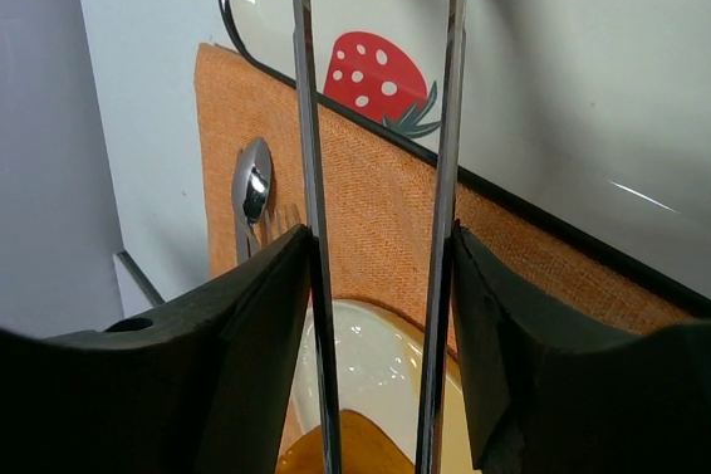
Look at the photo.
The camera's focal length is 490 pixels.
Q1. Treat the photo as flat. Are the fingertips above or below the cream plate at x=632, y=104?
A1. below

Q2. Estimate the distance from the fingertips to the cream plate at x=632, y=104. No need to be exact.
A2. roughly 91 millimeters

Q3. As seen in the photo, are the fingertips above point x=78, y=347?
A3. yes

